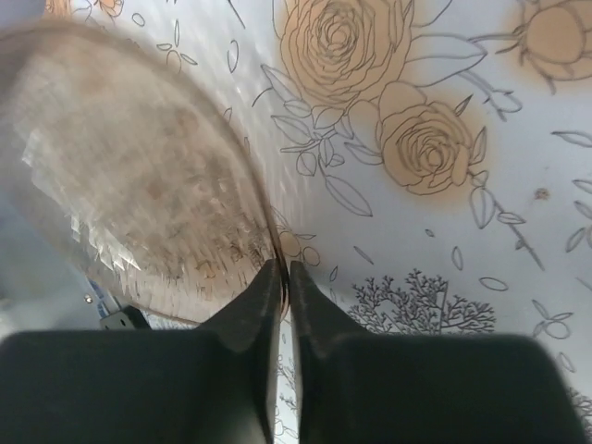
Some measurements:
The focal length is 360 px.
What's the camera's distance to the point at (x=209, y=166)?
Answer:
Roughly 159mm from the viewpoint.
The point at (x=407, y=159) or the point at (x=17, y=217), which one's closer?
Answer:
It looks like the point at (x=407, y=159) is nearer.
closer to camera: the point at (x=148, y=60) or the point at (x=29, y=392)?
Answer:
The closer one is the point at (x=29, y=392).
